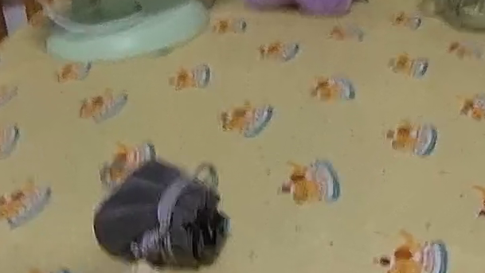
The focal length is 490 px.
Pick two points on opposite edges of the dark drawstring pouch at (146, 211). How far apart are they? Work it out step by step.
Actual span ≈ 6.4 cm
Edge pixels: (100, 206), (228, 221)
Span in pixels = sqrt((228 - 100)^2 + (221 - 206)^2) = 129 px
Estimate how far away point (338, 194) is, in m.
0.28
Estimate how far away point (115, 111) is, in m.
0.35
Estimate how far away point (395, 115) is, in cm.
35.2
